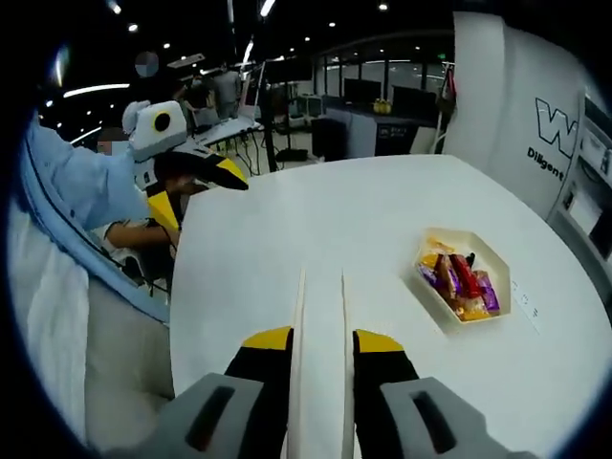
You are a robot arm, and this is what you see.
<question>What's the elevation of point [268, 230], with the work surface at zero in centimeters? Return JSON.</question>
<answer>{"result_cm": 0.0}</answer>
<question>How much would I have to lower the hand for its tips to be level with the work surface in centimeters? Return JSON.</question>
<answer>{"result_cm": 12.5}</answer>
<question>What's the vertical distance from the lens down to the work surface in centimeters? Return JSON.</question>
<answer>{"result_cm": 25.2}</answer>
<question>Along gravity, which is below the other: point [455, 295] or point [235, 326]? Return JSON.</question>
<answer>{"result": "point [235, 326]"}</answer>
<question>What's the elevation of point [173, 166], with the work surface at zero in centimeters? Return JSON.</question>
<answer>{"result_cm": 19.0}</answer>
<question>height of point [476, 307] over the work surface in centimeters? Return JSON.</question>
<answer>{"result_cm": 2.6}</answer>
